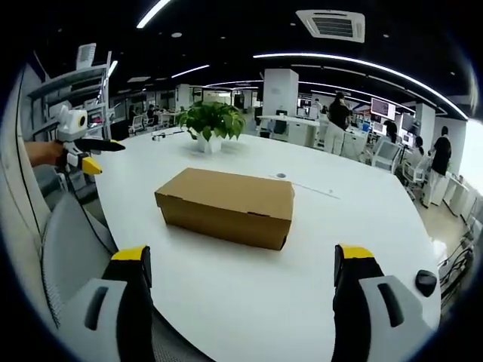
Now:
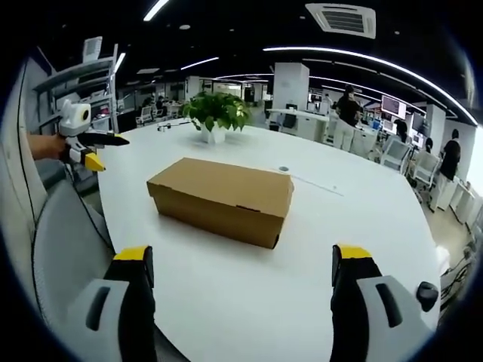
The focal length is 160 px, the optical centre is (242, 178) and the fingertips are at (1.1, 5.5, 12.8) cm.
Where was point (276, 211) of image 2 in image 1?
[283, 215]
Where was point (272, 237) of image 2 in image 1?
[279, 239]
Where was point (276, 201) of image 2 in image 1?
[281, 206]
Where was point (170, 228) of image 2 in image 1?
[178, 237]
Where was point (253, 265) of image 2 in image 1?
[260, 267]
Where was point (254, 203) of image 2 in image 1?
[262, 208]
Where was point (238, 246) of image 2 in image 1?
[244, 249]
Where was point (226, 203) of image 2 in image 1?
[236, 210]
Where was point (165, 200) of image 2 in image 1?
[173, 210]
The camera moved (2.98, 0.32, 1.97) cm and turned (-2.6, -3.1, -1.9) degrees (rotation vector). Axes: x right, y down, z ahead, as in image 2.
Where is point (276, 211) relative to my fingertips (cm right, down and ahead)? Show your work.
Same point in image 1: (283, 215)
Lens distortion: small
Corrected for the turn = (283, 215) rotated by (2.6, 3.1, 1.9) degrees = (291, 209)
Parallax in x = 291 - 276 = 15 px
Pixels from centre = 291 - 242 = 49 px
Depth = (focal length × move right - pixels from centre × move ahead) / parallax = (160 × 2.98 - 49 × 1.97) / 15 = (476.8 - 96.53) / 15 = 380.27 / 15 = 25.4 cm
Right of the camera ≈ 5.6 cm
Down from the camera ≈ 5.5 cm
From the fingertips = (right, down, depth) - fingertips = (5.6, 5.5, 25.4) - (1.1, 5.5, 12.8) = (4.5, 0.0, 12.6) cm
Is that point where the fingertips would close? no
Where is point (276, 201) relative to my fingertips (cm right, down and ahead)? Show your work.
Same point in image 1: (281, 206)
Lens distortion: too large to triangulate
Depth by eye ≈ 27.2 cm
Right of the camera ≈ 6.0 cm
Down from the camera ≈ 4.1 cm
From the fingertips = (right, down, depth) - fingertips = (6.0, 4.1, 27.2) - (1.1, 5.5, 12.8) = (4.9, -1.4, 14.4) cm
Is that point where the fingertips would close? no
